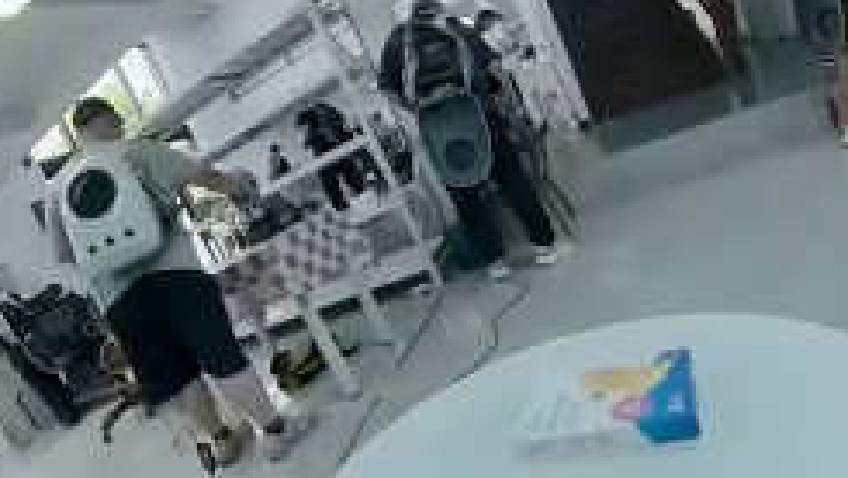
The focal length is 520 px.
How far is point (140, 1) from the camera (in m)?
3.136
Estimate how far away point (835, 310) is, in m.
1.326
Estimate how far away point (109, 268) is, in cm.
170.8
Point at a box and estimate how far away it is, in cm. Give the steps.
Pixel: (607, 403)
Edge pixels: (519, 424), (693, 393)
Apparent span = sqrt((693 - 519)^2 + (424 - 393)^2) = 177 px
Actual span ≈ 13.0 cm
Distance = focal length * actual span / apparent span = 520 * 13.0 / 177 = 38.2 cm
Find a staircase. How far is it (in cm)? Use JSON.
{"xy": [638, 46], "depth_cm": 464.5}
